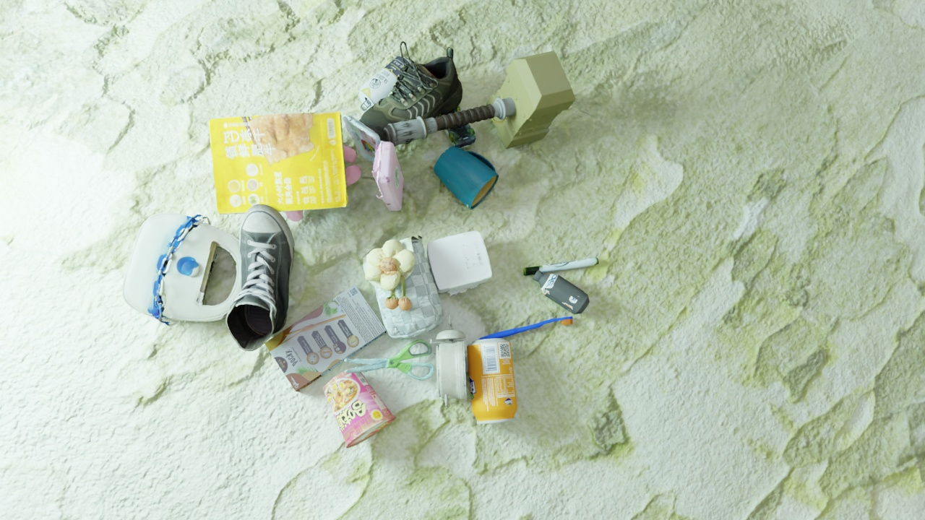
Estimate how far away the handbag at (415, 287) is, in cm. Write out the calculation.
Opposite edges: (400, 240), (428, 331)
True size across the view ≈ 16.7 cm
Size in pixels = sqrt((428 - 400)^2 + (331 - 240)^2) = 95 px
Focal length ≈ 660 px
Distance = focal length * true size / size in pixels = 660 * 16.7 / 95 = 116.0 cm
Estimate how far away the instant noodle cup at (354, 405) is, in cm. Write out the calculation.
Opposite edges: (333, 376), (372, 435)
True size across the view ≈ 12.0 cm
Size in pixels = sqrt((372 - 333)^2 + (435 - 376)^2) = 71 px
Distance = focal length * true size / size in pixels = 660 * 12.0 / 71 = 111.5 cm
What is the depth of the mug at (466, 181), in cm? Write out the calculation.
Opposite edges: (444, 151), (487, 195)
True size across the view ≈ 11.7 cm
Size in pixels = sqrt((487 - 444)^2 + (195 - 151)^2) = 62 px
Distance = focal length * true size / size in pixels = 660 * 11.7 / 62 = 124.5 cm
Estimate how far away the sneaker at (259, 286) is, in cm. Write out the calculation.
Opposite edges: (273, 209), (250, 350)
True size across the view ≈ 23.9 cm
Size in pixels = sqrt((273 - 250)^2 + (350 - 209)^2) = 143 px
Distance = focal length * true size / size in pixels = 660 * 23.9 / 143 = 110.3 cm
